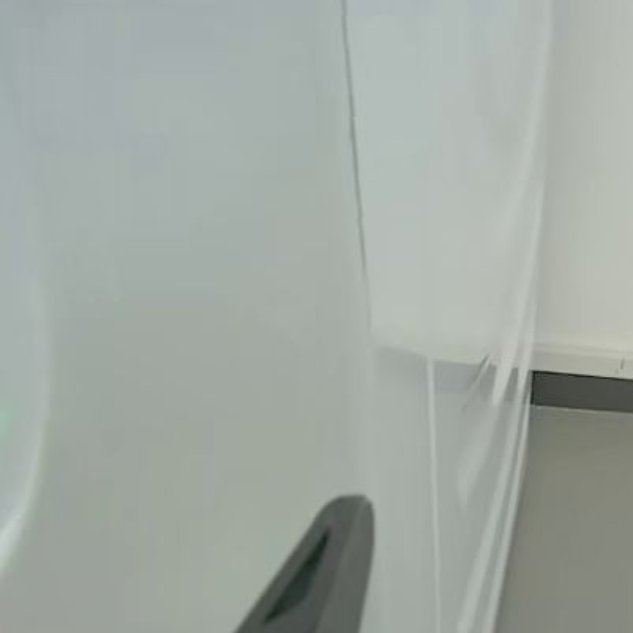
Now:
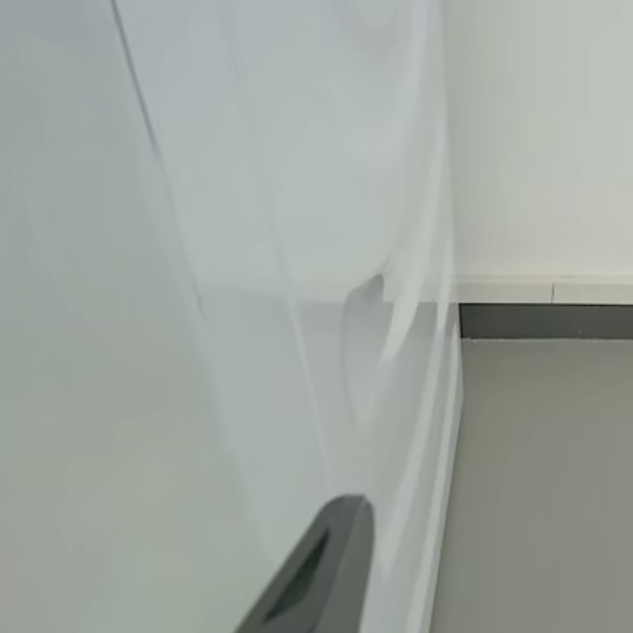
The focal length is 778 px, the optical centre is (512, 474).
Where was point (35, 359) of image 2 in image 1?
[210, 441]
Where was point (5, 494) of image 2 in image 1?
[149, 558]
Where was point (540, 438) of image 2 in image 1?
[602, 511]
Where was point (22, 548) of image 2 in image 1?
[152, 608]
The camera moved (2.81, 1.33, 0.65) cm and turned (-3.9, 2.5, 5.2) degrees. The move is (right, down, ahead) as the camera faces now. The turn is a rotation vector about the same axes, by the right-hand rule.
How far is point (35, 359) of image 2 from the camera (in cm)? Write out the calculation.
Same point in image 1: (210, 441)
Lens distortion: small
Without the rotation = (210, 441) rotated by (3.9, -2.5, -5.2) degrees = (165, 416)
Disparity in x = 165 − 35 = 130 px
Pixels from centre = 165 − 512 = -347 px
Depth = (focal length × move right − pixels from centre × move ahead) / disparity = (778 × 2.81 − (-347) × 0.65) / 130 = (2186.18 − (-225.55)) / 130 = 2411.73 / 130 = 18.6 cm
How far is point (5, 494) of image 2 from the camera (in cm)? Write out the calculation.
Same point in image 1: (149, 558)
Lens distortion: small
Without the rotation = (149, 558) rotated by (3.9, -2.5, -5.2) degrees = (116, 541)
Disparity in x = 116 − 5 = 111 px
Pixels from centre = 116 − 512 = -396 px
Depth = (focal length × move right − pixels from centre × move ahead) / disparity = (778 × 2.81 − (-396) × 0.65) / 111 = (2186.18 − (-257.4)) / 111 = 2443.58 / 111 = 22.0 cm
